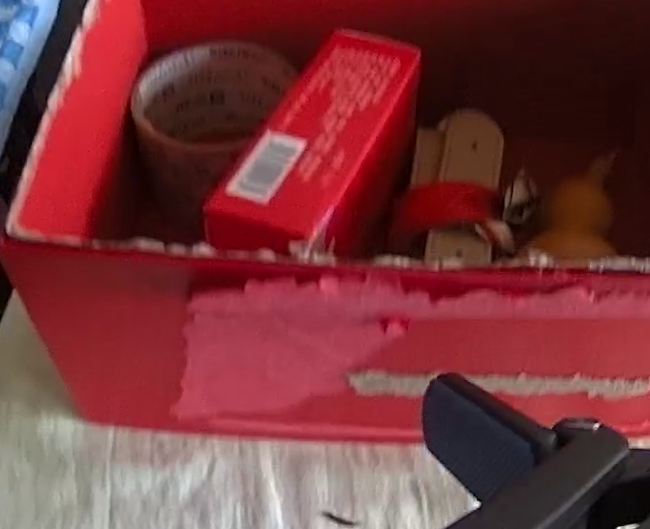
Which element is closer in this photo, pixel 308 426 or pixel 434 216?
pixel 308 426

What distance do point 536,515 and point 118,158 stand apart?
0.257 meters

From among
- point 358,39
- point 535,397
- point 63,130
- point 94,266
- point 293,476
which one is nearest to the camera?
point 94,266

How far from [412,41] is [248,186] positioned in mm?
136

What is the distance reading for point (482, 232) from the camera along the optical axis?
299mm

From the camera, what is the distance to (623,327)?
0.206 meters

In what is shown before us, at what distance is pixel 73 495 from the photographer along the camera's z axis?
26.0 cm

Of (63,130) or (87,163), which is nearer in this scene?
(63,130)

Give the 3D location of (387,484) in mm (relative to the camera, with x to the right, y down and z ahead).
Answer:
(26, 86, 272)

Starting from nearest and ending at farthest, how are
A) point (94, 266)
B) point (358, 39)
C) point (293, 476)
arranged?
point (94, 266), point (293, 476), point (358, 39)

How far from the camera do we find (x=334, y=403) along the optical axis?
0.248 m

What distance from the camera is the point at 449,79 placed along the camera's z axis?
13.92 inches

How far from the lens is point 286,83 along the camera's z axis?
0.335m

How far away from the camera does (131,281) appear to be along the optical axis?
7.39 inches

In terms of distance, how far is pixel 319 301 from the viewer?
185mm

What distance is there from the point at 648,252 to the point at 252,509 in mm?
227

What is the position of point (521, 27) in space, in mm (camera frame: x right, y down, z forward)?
(99, -113, 326)

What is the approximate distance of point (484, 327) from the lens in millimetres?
203

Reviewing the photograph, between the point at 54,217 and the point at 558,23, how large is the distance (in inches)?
9.90

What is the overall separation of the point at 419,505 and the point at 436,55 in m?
0.211

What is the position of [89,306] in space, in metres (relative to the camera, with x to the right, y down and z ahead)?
(-0.069, 0.013, 0.201)

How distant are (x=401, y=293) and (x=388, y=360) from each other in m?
0.041

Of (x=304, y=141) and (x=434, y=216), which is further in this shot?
(x=434, y=216)
